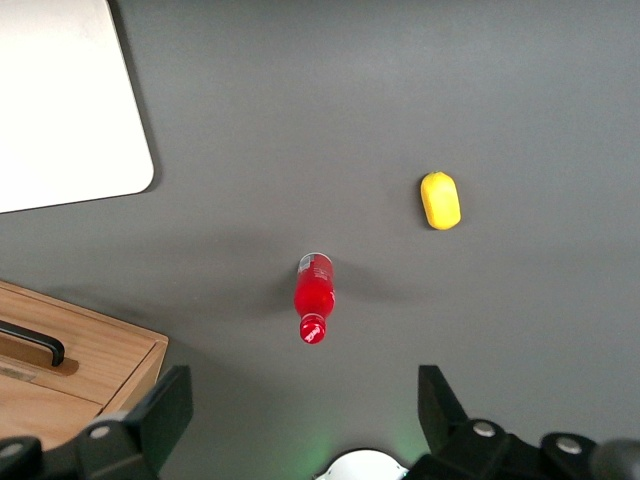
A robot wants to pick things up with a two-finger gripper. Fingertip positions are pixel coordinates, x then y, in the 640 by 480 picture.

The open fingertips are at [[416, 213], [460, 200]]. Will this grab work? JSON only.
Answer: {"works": true}

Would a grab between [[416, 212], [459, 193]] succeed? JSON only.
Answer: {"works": true}

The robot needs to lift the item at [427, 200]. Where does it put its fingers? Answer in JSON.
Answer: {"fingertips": [[412, 186], [462, 213]]}

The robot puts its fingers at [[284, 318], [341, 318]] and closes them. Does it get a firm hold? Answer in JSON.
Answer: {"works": true}

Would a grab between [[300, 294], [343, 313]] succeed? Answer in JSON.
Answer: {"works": false, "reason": "slips"}

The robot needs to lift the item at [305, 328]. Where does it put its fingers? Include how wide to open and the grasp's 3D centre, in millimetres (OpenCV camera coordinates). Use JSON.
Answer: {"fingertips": [[292, 319], [333, 320]], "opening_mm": 47, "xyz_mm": [-14, 91, 441]}

